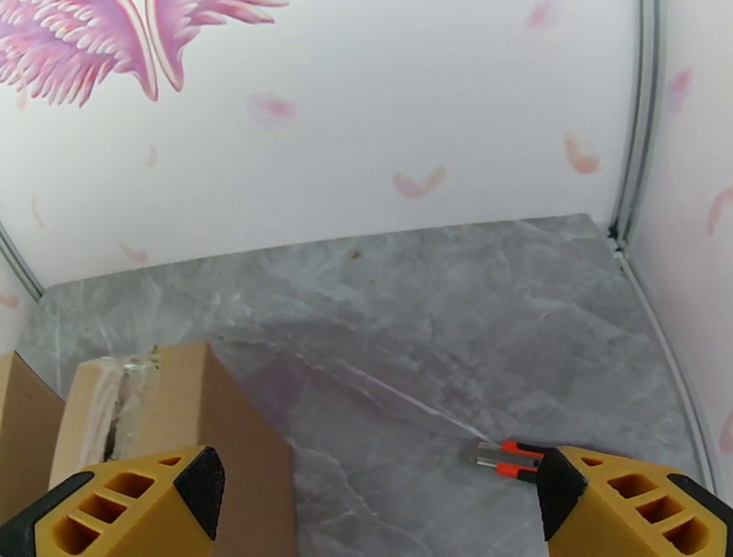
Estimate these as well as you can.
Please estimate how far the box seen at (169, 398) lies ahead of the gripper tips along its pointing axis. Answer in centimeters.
8.2
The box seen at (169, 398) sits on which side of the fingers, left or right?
left
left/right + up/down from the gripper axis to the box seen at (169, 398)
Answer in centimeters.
left: 12.4, down: 6.5
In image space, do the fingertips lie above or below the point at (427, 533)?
above
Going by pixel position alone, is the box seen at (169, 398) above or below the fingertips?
above
